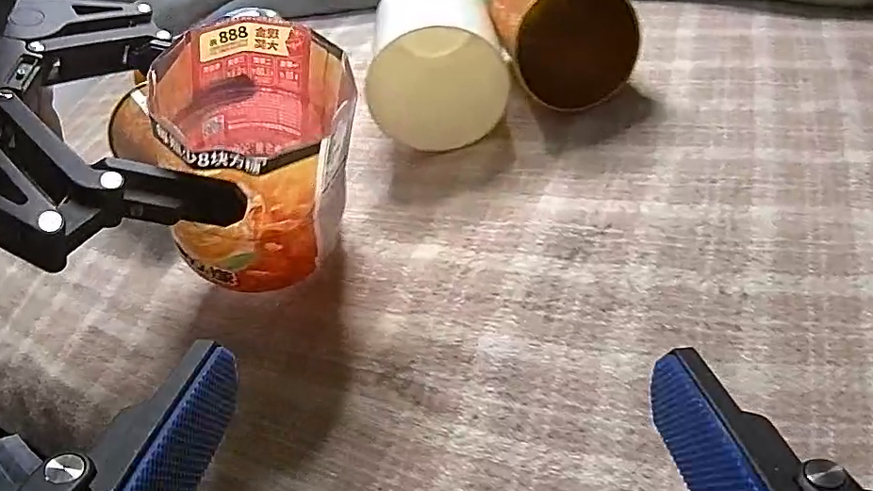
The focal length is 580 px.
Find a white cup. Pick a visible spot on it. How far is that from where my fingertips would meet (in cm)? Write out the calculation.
Where the fingertips would meet: at (444, 354), depth ≈ 12.9 cm
White cup: at (436, 71), depth ≈ 28.5 cm
Forward = object depth − fingertip depth = 28.5 − 12.9 = 15.6 cm
Right of the fingertips ≈ -0.2 cm
Down from the fingertips ≈ -9.8 cm
Total distance = √(forward² + right² + down²) = √(15.6² + (-0.2)² + (-9.8)²) = 18.4 cm
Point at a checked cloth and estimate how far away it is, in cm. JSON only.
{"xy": [625, 306], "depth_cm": 21.0}
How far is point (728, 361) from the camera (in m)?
0.18
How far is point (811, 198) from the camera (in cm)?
21.7
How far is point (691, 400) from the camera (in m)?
0.10
